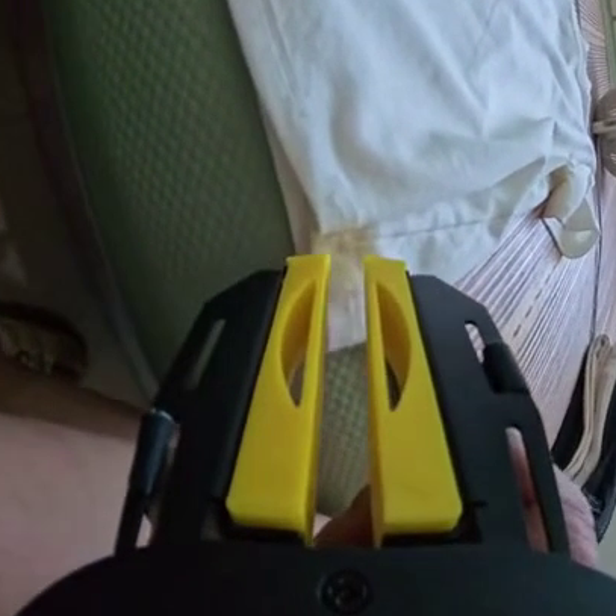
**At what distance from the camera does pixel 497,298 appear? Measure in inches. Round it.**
Approximately 14 inches.

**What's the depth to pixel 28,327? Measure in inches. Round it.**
Approximately 19 inches.

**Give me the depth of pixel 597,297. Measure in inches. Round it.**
Approximately 34 inches.

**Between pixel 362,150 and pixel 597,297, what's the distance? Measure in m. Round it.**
Approximately 0.95 metres.

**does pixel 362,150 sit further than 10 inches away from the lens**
No.

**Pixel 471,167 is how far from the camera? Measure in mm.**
Approximately 262 millimetres.

